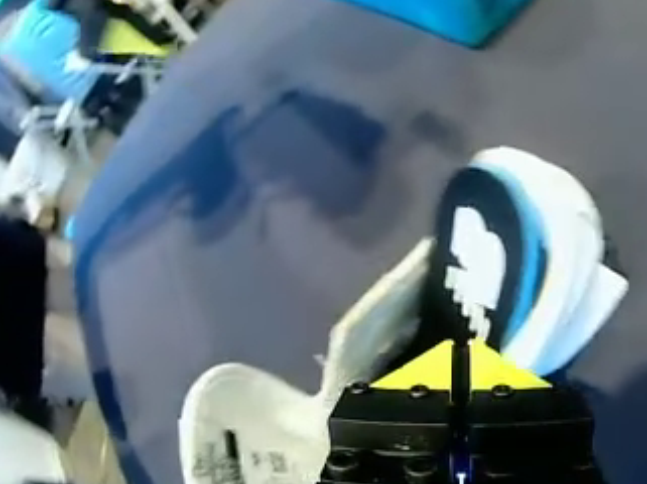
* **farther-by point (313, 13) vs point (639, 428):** 333 mm
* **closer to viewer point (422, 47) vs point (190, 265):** point (422, 47)
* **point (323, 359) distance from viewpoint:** 320 mm
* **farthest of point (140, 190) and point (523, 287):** point (140, 190)
